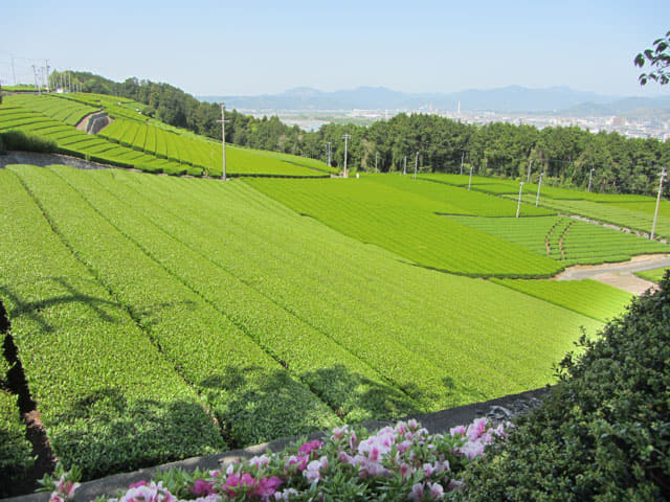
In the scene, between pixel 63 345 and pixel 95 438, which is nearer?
pixel 95 438

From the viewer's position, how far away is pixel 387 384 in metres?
9.00

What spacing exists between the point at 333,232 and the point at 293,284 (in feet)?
66.1

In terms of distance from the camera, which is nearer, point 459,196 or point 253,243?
point 253,243

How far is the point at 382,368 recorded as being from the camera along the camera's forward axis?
387 inches

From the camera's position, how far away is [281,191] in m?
49.9

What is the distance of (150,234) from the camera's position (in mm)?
16547

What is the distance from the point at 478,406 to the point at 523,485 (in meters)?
4.15

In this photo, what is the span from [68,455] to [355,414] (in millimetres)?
4009

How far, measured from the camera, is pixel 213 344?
8.92m

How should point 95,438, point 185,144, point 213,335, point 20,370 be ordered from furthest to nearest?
point 185,144, point 213,335, point 20,370, point 95,438

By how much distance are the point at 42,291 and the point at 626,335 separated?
1028 centimetres

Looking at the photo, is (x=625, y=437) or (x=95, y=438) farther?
(x=95, y=438)

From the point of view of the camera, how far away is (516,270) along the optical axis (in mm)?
35781

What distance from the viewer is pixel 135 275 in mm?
11734

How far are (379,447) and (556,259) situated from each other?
1768 inches

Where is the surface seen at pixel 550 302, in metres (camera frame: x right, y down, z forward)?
(14.30, 3.44, 29.72)

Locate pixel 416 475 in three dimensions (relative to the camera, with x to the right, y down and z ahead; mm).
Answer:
(617, 1708, 3400)

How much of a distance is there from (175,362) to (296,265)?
9890 millimetres

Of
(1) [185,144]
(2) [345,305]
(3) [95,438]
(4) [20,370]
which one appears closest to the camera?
(3) [95,438]

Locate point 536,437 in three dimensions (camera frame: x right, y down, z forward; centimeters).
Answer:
(131, 122, 291)

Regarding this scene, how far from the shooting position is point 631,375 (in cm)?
257

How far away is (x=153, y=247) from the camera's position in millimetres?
15117
